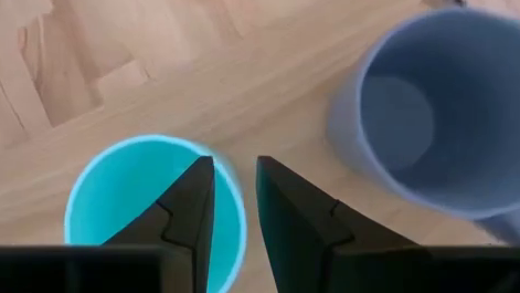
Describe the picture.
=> The picture looks down past a gripper's two fingers at a teal cup and a grey-blue cup on a light wooden surface.
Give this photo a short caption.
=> Two cups on a wooden surface beneath a robot gripper.
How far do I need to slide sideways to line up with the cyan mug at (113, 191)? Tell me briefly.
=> Maybe 0.06 m left.
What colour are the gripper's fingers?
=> The gripper's fingers are black.
